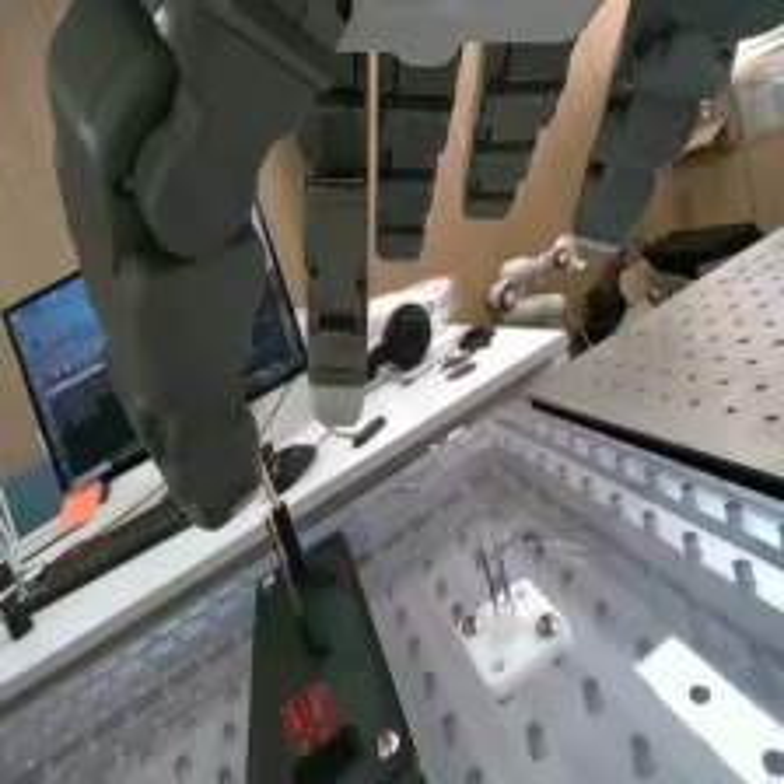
Query: Looking at the small white block, how wide is it? Use cm. Number only.
Result: 3.9
Query: Which of the two, the dark plate or the small white block, is further from the camera?
Result: dark plate
Query: How much is the distance from the small white block to the dark plate? Use cm. Number only.
Result: 9.7
